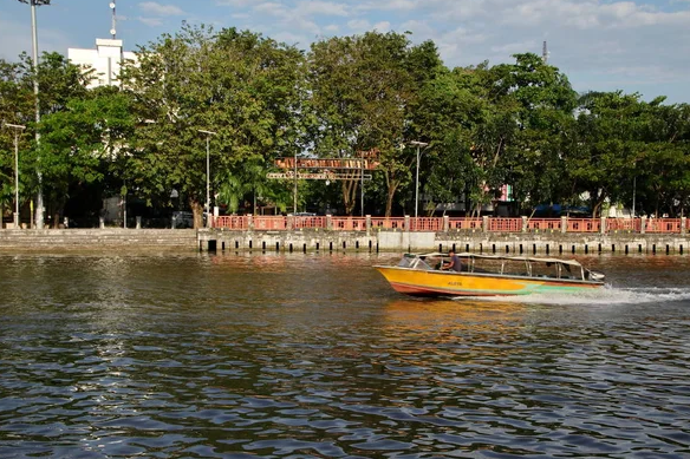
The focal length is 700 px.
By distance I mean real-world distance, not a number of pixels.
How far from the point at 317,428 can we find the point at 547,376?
19.4ft

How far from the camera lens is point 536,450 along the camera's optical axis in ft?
34.4

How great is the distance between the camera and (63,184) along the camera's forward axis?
58.7m

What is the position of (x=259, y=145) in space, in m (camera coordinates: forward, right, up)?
(59.07, -7.26, 7.12)

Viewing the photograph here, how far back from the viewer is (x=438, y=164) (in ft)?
202

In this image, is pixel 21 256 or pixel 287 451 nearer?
pixel 287 451

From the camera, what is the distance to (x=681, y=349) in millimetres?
17666

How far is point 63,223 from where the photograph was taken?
2538 inches

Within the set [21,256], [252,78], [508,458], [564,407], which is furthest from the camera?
[252,78]

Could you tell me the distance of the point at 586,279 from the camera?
88.7ft

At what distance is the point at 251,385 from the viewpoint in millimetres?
13952

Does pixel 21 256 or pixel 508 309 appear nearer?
pixel 508 309

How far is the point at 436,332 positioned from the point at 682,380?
22.8 ft

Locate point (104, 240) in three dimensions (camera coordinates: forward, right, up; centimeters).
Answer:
(5341, -1842, -81)

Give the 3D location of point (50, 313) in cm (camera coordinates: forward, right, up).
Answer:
(2274, -961, -273)

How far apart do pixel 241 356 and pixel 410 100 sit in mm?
48828

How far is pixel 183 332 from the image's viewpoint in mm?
19617

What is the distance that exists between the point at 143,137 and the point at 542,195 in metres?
34.2

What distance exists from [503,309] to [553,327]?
3.59 meters

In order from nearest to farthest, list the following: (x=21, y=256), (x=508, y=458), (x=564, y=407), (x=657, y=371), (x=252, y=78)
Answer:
1. (x=508, y=458)
2. (x=564, y=407)
3. (x=657, y=371)
4. (x=21, y=256)
5. (x=252, y=78)

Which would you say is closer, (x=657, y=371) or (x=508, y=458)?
(x=508, y=458)

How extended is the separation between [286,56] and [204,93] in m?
9.41

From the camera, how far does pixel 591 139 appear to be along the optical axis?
199 ft
